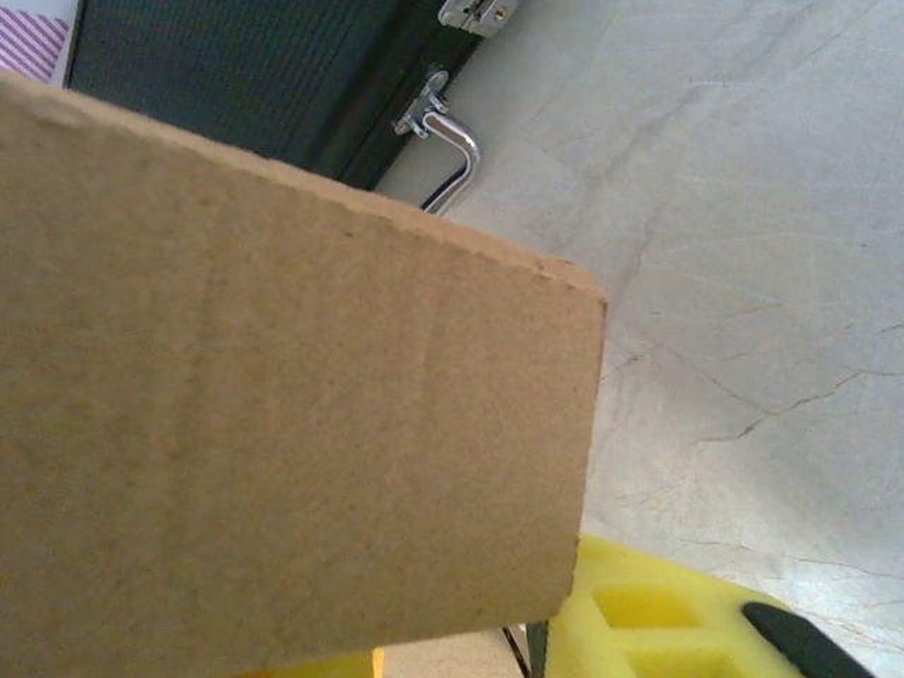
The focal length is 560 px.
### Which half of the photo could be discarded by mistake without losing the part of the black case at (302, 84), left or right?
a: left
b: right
b

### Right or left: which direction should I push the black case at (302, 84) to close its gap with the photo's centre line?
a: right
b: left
a

